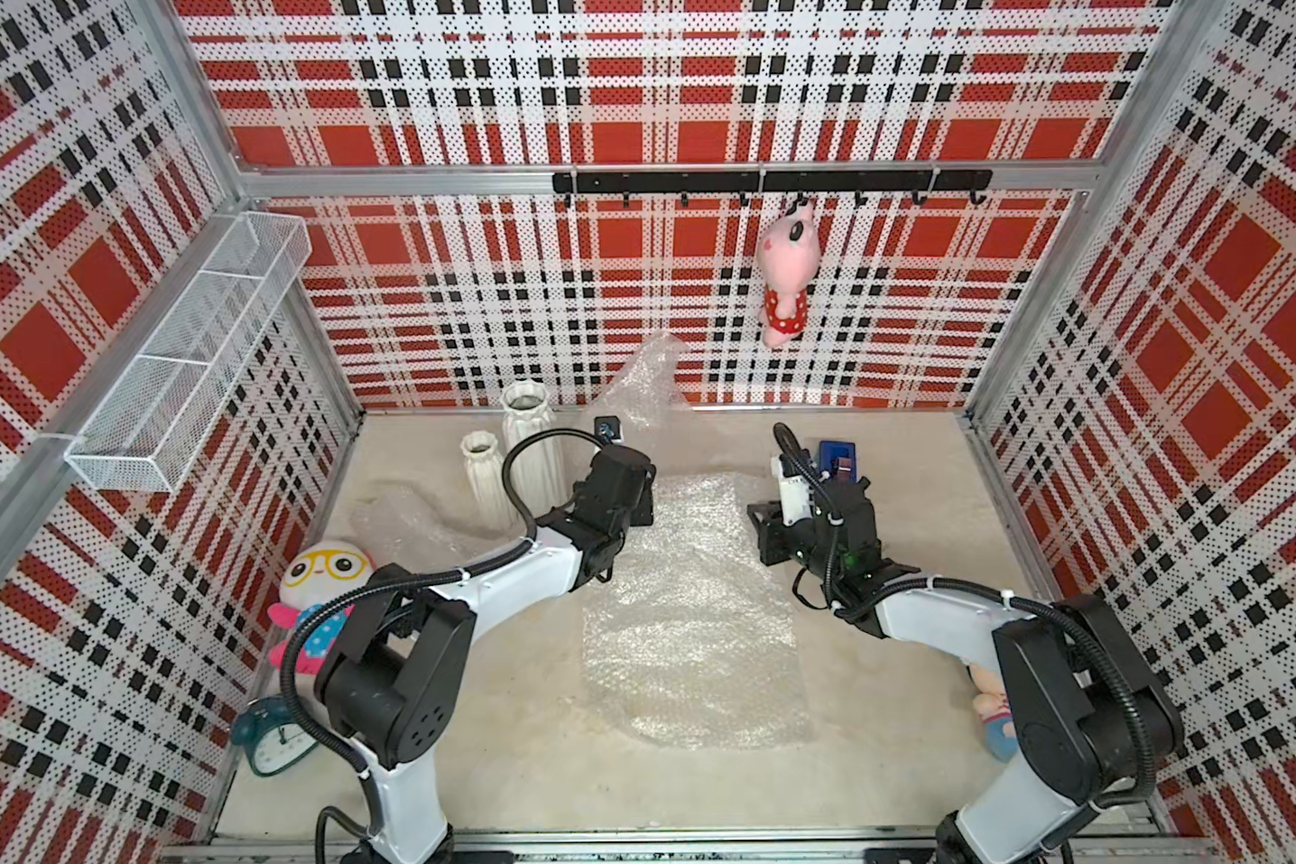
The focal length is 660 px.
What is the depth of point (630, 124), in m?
0.87
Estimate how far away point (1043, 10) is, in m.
0.78
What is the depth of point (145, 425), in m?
0.70
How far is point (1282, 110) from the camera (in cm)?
68.8
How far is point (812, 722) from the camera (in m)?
0.88
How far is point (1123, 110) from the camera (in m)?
0.86
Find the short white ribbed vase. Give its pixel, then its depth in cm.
(482, 449), 96.0 cm
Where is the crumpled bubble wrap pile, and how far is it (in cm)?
(651, 404), 119.3 cm
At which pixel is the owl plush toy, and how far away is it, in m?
(326, 571), 0.931 m
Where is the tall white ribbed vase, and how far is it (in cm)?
(525, 401), 97.0 cm
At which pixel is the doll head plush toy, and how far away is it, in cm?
(990, 701), 82.1 cm
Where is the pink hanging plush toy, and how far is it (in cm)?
(788, 248), 91.7 cm
